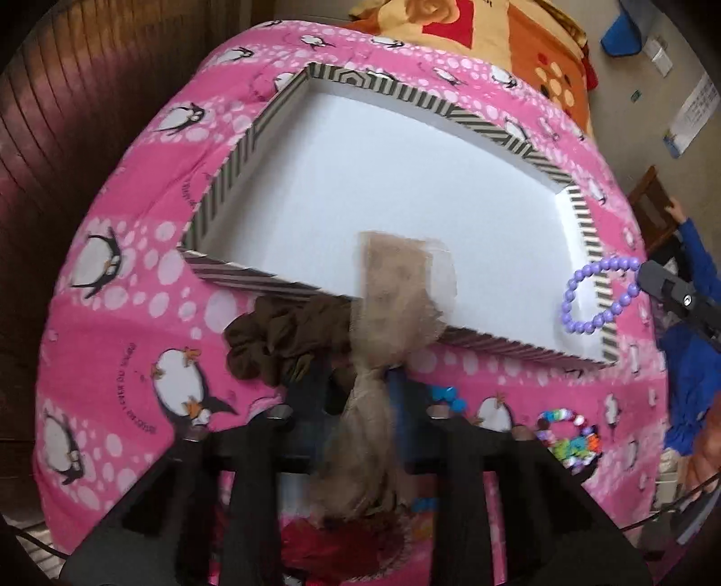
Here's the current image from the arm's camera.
Okay, how far behind the brown ribbon bow scrunchie near x=392, y=298 does the point at x=589, y=299 sit? (Unit: inches) Number only. Answer: 4.1
Okay, how far behind the point at x=225, y=199 does the point at x=340, y=168 sit? (Unit: inches) Number only. Answer: 1.9
Okay, how far behind the point at x=392, y=518 does the point at x=552, y=98 sit? (Unit: inches) Number only. Answer: 8.5
Okay, how far behind the point at x=317, y=447 does the point at x=551, y=130 sit? (Unit: inches) Number only. Answer: 9.6
need distance the brown ribbon bow scrunchie near x=392, y=298 to the point at x=317, y=447
(Unit: inches) Number only. Answer: 2.3
